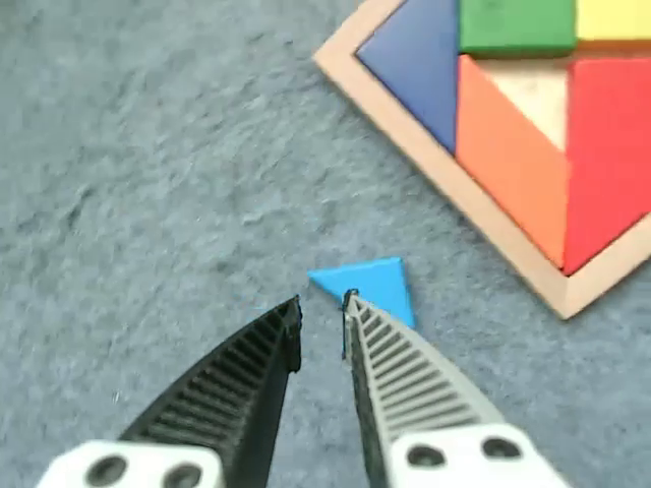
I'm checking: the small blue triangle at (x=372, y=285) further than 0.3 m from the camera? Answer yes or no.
No
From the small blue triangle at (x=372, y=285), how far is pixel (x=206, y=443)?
Roughly 0.091 m
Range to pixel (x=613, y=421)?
Roughly 0.154 m
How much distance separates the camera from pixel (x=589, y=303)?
Roughly 0.154 m
